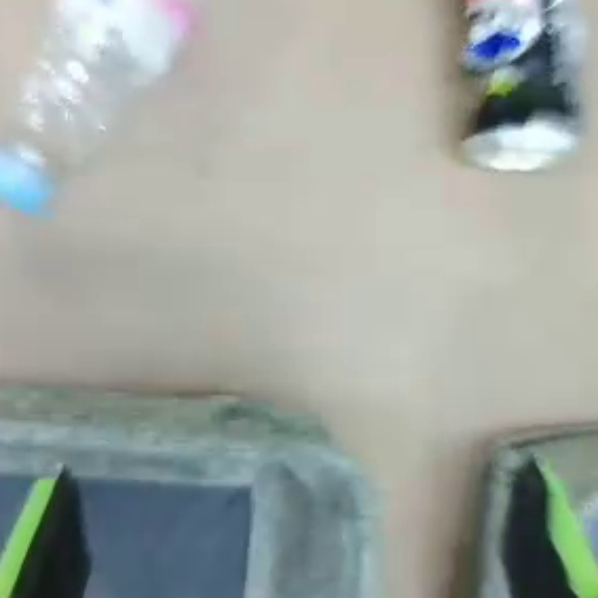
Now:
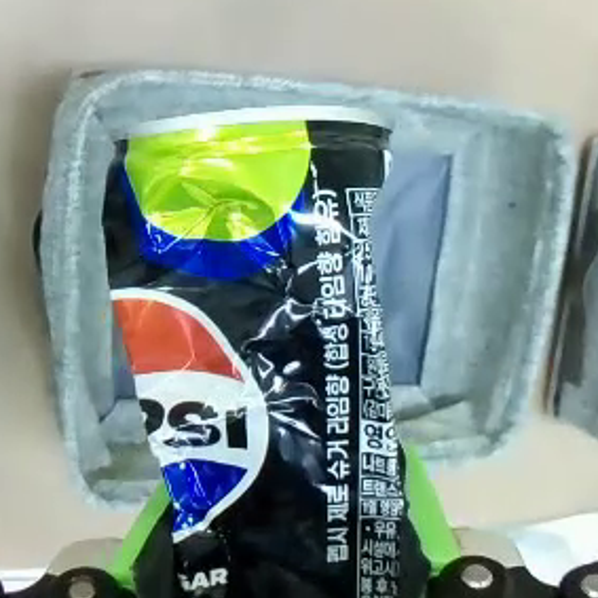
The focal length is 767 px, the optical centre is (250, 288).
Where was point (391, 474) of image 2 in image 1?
moved
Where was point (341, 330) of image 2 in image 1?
moved
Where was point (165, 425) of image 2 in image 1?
moved
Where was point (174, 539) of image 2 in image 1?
moved
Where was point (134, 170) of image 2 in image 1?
moved
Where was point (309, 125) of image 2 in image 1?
moved
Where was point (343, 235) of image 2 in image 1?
moved
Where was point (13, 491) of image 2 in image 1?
out of view
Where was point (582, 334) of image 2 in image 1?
out of view
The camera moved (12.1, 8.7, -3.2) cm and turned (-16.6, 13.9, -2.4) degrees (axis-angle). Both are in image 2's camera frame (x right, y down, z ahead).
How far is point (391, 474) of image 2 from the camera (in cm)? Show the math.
Match in image 1: it moved, so can't triangulate
Depth by eye ≈ 12.4 cm
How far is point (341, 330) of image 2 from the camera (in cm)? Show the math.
Match in image 1: it moved, so can't triangulate
Depth by eye ≈ 12.1 cm
